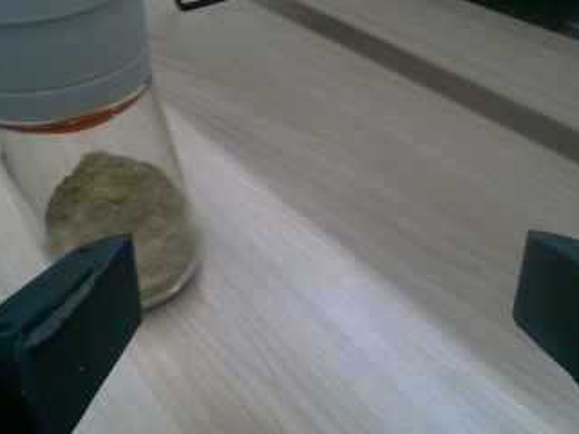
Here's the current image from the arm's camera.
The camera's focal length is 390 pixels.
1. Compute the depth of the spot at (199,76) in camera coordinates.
0.305 metres.
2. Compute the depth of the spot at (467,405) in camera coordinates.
0.151 metres.
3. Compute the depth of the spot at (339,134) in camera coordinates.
0.267 metres.
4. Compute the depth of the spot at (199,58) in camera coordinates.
0.324 metres.
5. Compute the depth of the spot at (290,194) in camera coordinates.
0.227 metres.
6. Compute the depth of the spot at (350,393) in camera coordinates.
0.154 metres.
